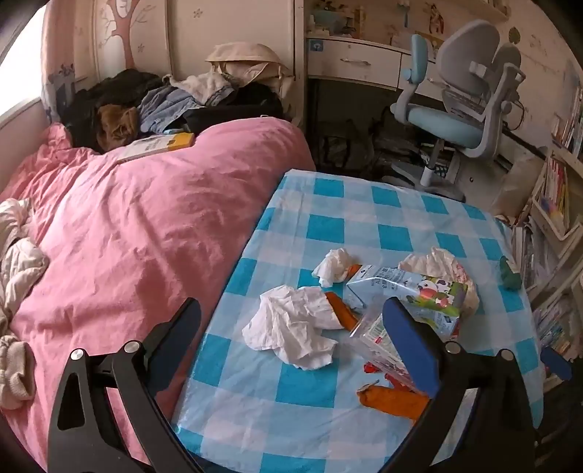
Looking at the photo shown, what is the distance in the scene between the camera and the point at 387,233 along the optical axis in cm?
33.8

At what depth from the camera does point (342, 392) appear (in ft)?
0.58

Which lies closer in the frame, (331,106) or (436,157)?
(436,157)

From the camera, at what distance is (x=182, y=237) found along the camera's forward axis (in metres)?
0.27

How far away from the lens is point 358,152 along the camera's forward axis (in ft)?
4.06

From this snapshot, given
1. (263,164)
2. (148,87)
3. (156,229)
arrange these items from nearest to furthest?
(156,229) → (263,164) → (148,87)

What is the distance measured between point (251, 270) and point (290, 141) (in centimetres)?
38.1

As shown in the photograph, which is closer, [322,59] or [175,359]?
[175,359]

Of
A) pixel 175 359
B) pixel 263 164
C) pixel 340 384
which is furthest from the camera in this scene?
pixel 263 164

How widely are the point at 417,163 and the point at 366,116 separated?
0.46 metres

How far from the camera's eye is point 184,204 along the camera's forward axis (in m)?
0.30

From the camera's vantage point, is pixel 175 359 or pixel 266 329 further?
pixel 266 329

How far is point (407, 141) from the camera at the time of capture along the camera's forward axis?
47.76 inches

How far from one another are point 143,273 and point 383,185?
45.1 cm

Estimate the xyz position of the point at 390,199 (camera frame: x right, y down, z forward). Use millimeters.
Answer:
(190, -71, 402)

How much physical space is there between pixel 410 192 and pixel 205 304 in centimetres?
43.1

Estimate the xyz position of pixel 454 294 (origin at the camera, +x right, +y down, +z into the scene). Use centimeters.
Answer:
(14.7, 5.3, 16.1)

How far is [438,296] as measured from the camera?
165mm

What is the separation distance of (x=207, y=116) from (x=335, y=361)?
2.277 ft

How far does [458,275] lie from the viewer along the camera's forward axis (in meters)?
0.21

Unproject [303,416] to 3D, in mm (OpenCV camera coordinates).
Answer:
(11, 166, 160)

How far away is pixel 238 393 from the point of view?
0.569ft

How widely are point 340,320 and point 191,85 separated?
33.53 inches
